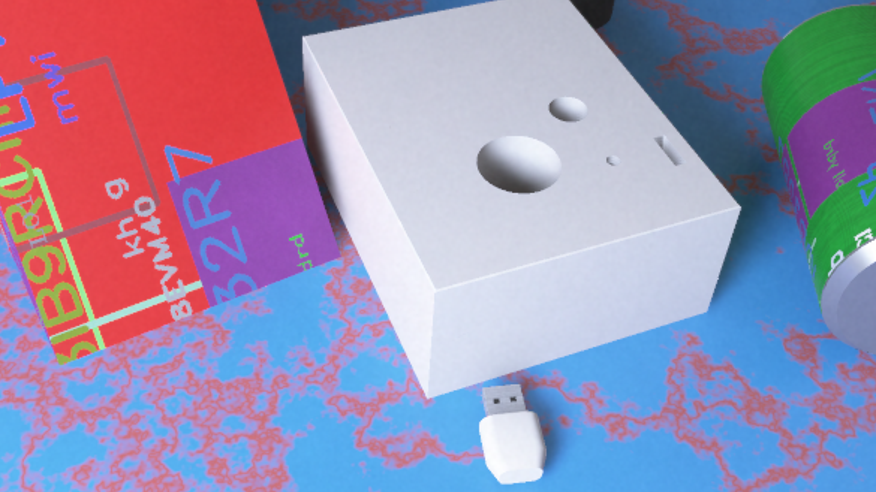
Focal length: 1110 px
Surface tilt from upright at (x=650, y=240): 1°
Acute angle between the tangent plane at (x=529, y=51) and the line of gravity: 90°
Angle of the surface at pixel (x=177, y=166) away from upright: 42°
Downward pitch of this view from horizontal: 47°
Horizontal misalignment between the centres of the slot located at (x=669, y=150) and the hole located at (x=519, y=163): 5.2 cm
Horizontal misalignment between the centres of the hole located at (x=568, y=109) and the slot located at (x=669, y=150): 3.8 cm
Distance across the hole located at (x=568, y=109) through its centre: 1.3 cm
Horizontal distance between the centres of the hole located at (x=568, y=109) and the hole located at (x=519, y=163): 3.4 cm
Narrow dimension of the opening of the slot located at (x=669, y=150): 0.4 cm
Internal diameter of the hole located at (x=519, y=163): 2.8 cm
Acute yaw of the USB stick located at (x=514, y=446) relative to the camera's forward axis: 11°
